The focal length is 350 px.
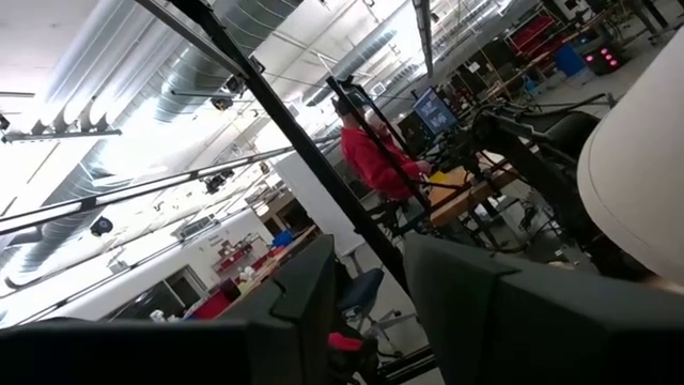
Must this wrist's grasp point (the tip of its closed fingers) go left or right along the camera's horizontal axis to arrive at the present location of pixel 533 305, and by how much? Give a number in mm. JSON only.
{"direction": "right", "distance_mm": 19}

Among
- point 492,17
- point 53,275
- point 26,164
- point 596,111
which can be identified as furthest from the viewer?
point 492,17

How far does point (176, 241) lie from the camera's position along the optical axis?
182.14 inches

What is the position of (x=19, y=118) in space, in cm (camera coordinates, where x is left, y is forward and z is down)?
(187.1, 200.8, -42.4)

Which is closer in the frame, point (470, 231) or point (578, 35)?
point (470, 231)

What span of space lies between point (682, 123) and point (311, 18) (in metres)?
4.01

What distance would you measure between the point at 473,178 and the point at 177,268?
4021mm

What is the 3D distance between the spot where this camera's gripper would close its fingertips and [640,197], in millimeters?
229

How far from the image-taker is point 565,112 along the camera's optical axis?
52.8 cm

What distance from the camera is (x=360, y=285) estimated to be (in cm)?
280.2

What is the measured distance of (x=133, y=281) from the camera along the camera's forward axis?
4.37m

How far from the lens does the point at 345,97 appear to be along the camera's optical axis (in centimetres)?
216.6

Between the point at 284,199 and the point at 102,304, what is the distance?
2.62 meters

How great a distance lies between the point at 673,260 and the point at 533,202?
3006 millimetres

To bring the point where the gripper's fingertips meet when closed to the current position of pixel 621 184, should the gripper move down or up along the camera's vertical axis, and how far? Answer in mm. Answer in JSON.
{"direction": "up", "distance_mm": 23}

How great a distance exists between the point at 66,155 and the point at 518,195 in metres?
3.70

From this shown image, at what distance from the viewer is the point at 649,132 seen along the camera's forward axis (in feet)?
0.76

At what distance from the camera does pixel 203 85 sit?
2851mm

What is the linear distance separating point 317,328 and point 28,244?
14.902 feet

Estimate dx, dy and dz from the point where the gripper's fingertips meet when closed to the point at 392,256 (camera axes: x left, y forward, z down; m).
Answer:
(-0.107, 0.674, 0.128)

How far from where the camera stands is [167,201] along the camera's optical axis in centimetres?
455.7

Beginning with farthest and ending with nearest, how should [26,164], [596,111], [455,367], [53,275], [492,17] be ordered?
1. [492,17]
2. [53,275]
3. [26,164]
4. [596,111]
5. [455,367]

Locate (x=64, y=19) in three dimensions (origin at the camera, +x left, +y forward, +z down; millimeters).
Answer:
(1501, 1872, -930)

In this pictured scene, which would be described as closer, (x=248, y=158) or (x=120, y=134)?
(x=120, y=134)

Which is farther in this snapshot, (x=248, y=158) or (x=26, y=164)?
(x=248, y=158)

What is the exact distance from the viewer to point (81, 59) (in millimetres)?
1859

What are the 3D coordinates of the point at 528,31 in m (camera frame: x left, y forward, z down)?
(-2.792, 5.112, -2.366)
